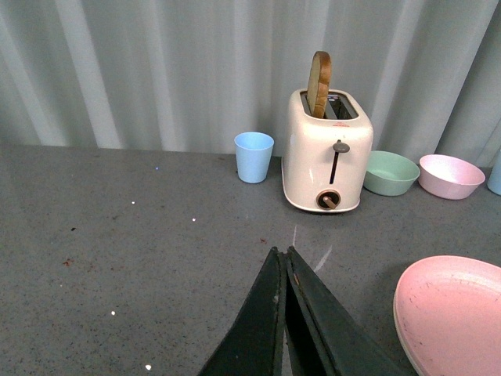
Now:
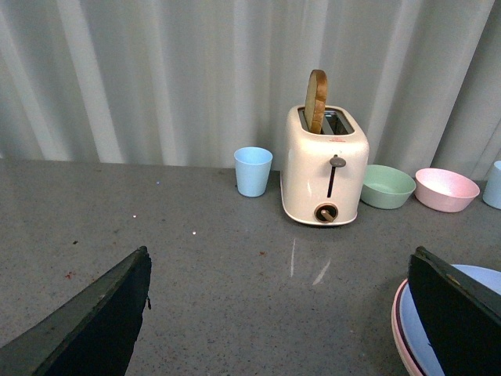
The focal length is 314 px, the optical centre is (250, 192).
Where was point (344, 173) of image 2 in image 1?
[348, 159]
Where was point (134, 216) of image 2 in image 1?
[132, 202]
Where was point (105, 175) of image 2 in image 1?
[103, 161]
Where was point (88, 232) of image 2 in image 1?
[86, 218]
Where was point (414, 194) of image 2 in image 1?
[418, 181]
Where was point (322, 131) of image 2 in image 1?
[325, 116]
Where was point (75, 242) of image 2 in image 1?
[73, 229]
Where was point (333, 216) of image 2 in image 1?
[335, 203]
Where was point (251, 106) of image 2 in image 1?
[252, 90]
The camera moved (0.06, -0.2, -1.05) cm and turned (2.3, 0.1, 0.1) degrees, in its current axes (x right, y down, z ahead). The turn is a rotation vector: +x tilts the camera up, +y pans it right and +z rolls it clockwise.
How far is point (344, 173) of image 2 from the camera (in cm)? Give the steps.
In image 1: (348, 159)
Lens distortion: small
Corrected for the turn = (348, 159) rotated by (-2.3, -0.1, -0.1) degrees = (347, 172)
Disparity in x = 347 - 344 = 3 px, too small to triangulate
Estimated depth ~ 49.0 cm
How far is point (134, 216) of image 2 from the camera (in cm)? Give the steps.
In image 1: (132, 202)
Lens distortion: small
Corrected for the turn = (132, 202) rotated by (-2.3, -0.1, -0.1) degrees = (131, 215)
Disparity in x = 131 - 134 = -3 px, too small to triangulate
Estimated depth ~ 57.5 cm
